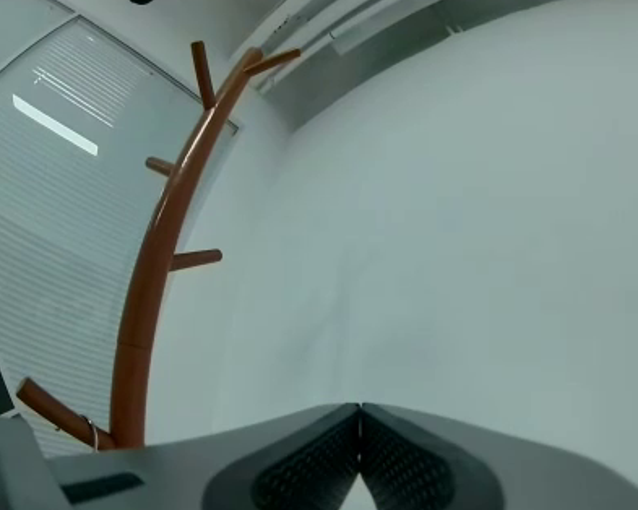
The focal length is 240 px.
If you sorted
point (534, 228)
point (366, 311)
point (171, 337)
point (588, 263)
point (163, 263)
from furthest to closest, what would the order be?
point (171, 337)
point (366, 311)
point (534, 228)
point (588, 263)
point (163, 263)

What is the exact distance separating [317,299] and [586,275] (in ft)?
1.813

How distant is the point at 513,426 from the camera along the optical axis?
0.225m

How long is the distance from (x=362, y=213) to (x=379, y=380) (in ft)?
1.344

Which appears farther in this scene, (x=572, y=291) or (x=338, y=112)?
(x=338, y=112)

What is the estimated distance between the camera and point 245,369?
68.6cm

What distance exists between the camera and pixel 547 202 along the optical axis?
319mm

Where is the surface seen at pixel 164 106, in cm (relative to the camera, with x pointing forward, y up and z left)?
(84.3, 58.2, 61.2)

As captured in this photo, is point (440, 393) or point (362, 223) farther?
point (362, 223)

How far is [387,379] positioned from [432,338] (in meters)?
0.115

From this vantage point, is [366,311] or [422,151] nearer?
[366,311]

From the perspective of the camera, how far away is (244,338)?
0.754 m

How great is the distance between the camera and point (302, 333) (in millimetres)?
591

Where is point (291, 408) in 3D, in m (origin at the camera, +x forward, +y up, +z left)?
(0.515, -0.358, 0.075)

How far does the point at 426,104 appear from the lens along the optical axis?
0.662 m

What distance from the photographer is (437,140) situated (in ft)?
1.863

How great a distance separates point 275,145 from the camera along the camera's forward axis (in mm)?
1183

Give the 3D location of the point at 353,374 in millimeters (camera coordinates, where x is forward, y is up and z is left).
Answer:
(453, -240, -64)

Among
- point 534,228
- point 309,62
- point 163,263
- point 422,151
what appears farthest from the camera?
point 309,62

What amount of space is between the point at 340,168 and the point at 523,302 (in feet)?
2.184

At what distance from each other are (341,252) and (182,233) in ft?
1.846

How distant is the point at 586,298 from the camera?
222 mm

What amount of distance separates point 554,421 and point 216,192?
44.02 inches
